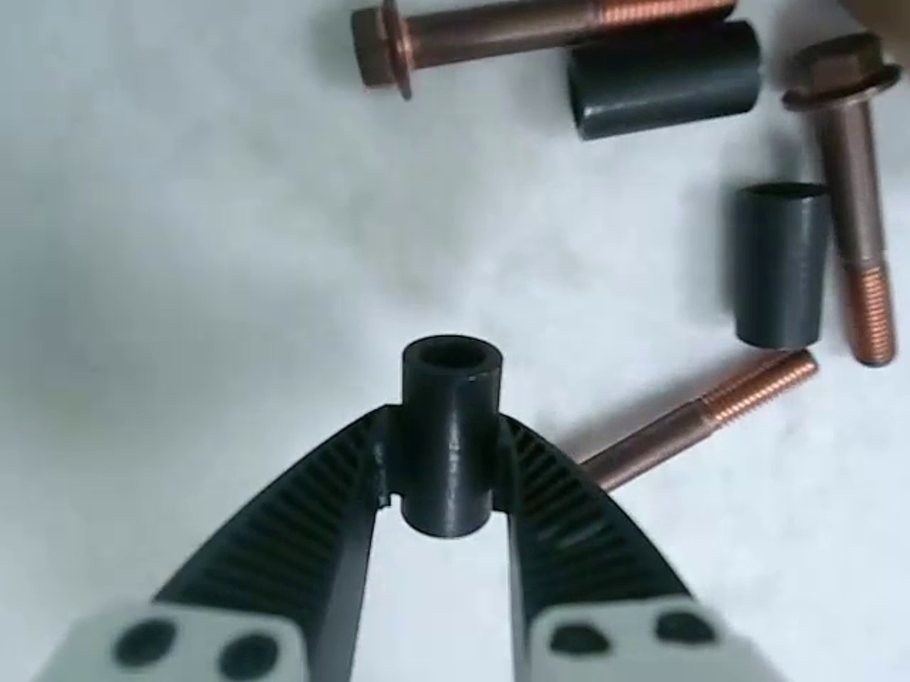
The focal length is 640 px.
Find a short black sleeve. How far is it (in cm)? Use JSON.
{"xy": [451, 375], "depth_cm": 11.6}
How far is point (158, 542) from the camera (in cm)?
18.2
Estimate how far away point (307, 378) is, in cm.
16.2
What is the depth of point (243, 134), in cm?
13.9
